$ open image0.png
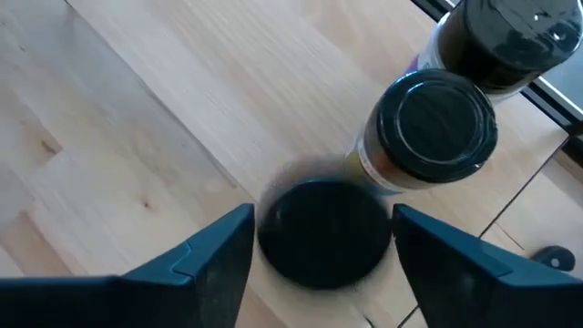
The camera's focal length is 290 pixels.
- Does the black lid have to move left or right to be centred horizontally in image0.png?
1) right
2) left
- 2) left
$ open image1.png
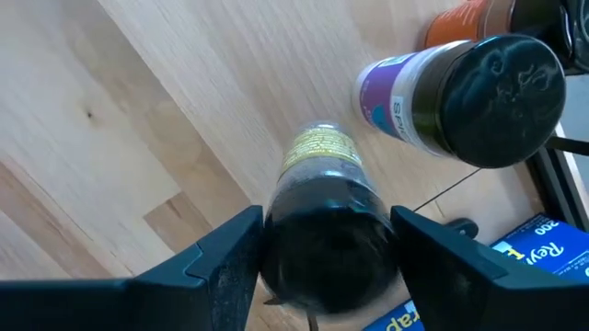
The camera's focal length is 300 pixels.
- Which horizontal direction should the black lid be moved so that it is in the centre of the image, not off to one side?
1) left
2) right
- 1) left
